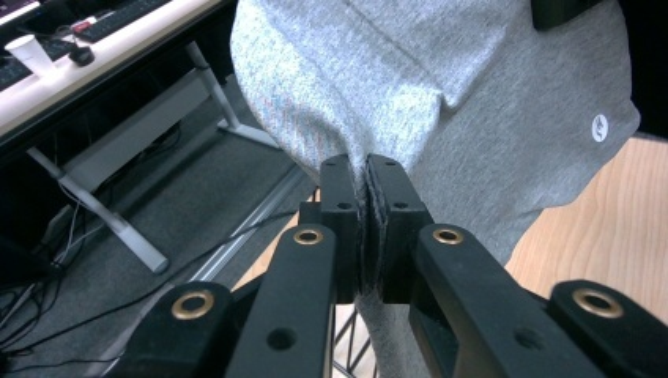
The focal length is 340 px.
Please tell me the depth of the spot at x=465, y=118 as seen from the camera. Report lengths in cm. That's 17.2 centimeters.
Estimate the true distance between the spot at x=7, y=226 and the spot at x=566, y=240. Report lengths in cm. I'd say 206.5 centimeters.
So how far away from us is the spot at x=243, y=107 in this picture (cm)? 211.0 centimeters or so.
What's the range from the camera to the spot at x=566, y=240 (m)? It's 0.407 meters away.
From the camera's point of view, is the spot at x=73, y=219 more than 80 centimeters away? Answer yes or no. yes
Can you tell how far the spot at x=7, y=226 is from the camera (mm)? It's about 1516 millimeters away.
